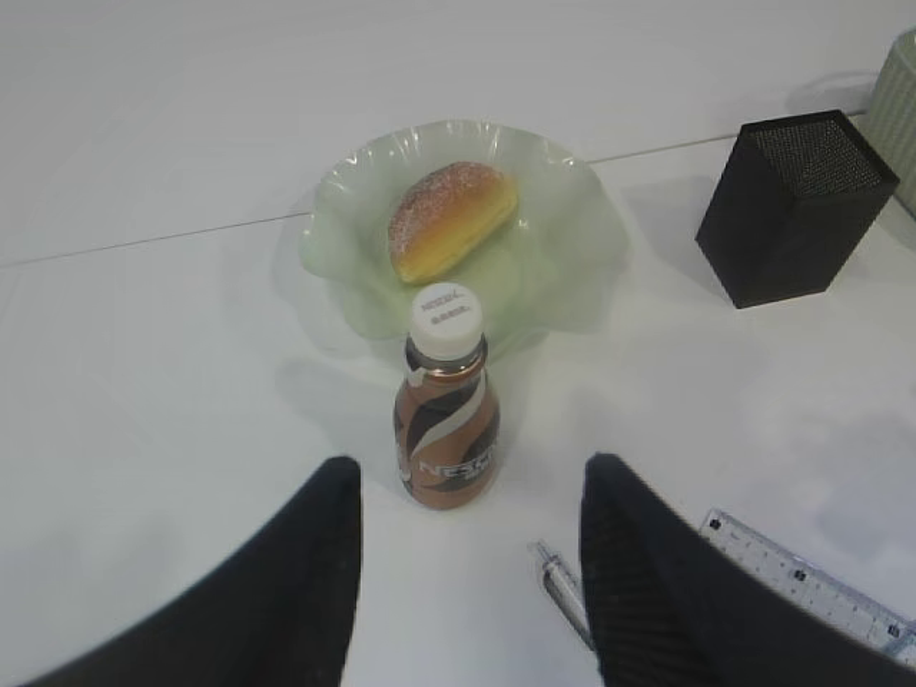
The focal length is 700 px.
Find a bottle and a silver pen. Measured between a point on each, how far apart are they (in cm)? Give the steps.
Bottle: at (447, 408), depth ≈ 33.0 cm
Silver pen: at (561, 586), depth ≈ 38.4 cm
Difference in the image plane ≈ 12.0 cm
Depth difference = 38.4 - 33.0 = 5.4 cm
Total distance = √(difference in the image plane² + depth difference²) = √(12.0² + 5.4²) = 13.2 cm
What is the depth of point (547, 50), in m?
0.688
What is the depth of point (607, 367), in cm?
47.8
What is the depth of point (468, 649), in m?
0.373
